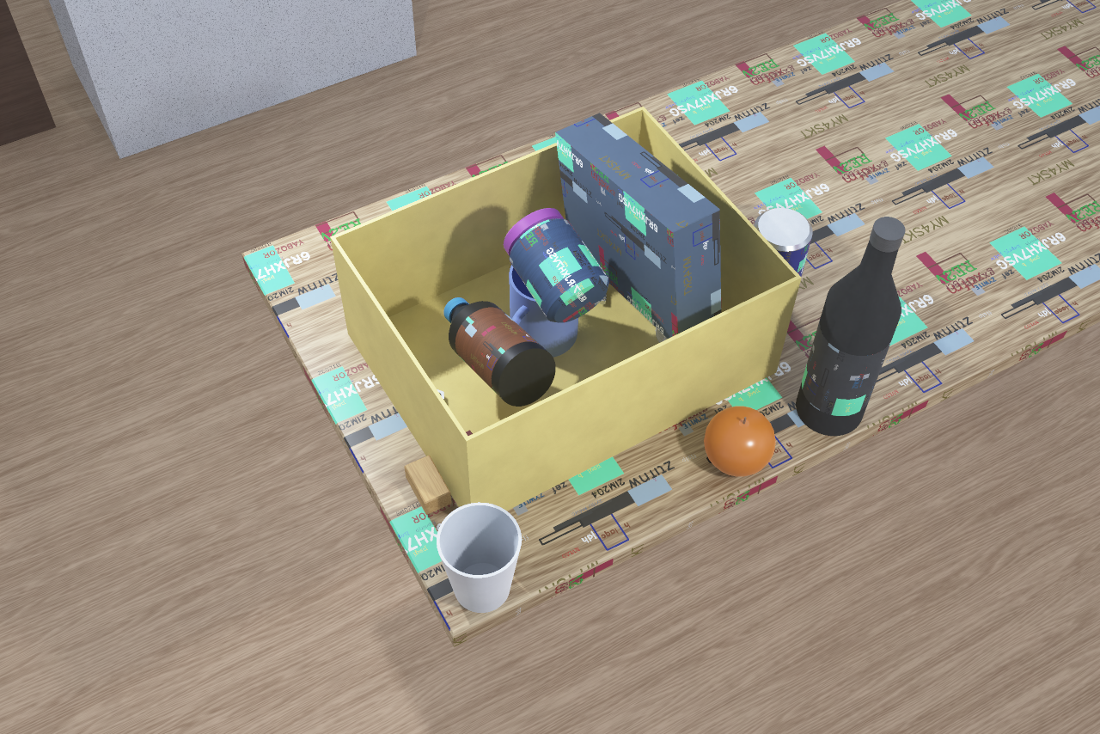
depth of the spot at pixel (x=675, y=145)	147 centimeters
sensor-to-block at (x=428, y=485) distance	137 centimeters
estimated depth of the bottle at (x=852, y=338)	131 centimeters
larger camera distance the spot at pixel (x=70, y=372) or the spot at pixel (x=623, y=299)	the spot at pixel (x=70, y=372)
the jar at (x=555, y=266) depth (from camera)	135 centimeters
front-most of the spot at pixel (x=511, y=133), the spot at pixel (x=426, y=498)	the spot at pixel (x=426, y=498)
depth to the spot at pixel (x=527, y=536)	137 centimeters
